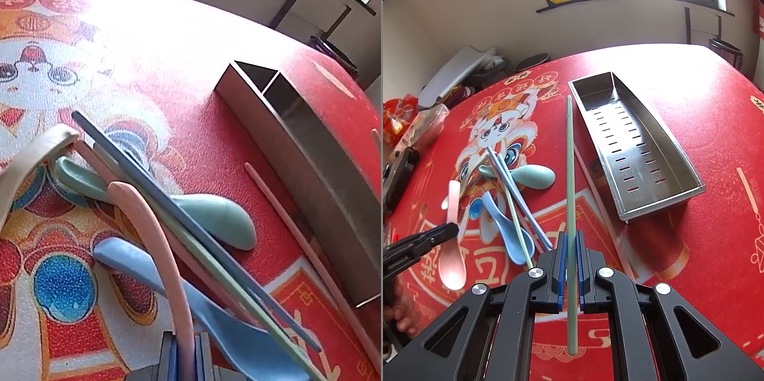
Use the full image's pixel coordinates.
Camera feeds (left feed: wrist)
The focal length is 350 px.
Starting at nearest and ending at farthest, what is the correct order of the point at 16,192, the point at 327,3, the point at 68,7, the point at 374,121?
the point at 16,192
the point at 68,7
the point at 374,121
the point at 327,3

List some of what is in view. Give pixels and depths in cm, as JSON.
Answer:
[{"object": "pink spoon", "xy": [155, 237], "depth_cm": 11.9}]

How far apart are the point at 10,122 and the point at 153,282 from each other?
15.4 centimetres

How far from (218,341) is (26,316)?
4.06 inches

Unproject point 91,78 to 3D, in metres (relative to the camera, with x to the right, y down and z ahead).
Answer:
(-0.086, -0.103, 0.292)

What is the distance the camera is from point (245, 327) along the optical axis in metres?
0.19

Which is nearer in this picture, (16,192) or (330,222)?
(16,192)

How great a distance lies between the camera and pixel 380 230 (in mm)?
321

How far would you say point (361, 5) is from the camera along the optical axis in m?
1.49

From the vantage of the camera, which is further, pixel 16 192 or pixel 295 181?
pixel 295 181

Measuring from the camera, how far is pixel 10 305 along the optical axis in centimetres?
14.9

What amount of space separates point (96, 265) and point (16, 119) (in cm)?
12.6

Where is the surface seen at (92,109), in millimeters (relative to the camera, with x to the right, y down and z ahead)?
(-77, -66, 267)

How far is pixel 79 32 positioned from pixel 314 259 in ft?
1.07

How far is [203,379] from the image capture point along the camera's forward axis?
0.282 feet

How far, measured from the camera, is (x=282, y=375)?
17.6 centimetres

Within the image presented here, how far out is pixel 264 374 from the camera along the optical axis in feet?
0.57

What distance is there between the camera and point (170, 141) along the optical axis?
0.28 m
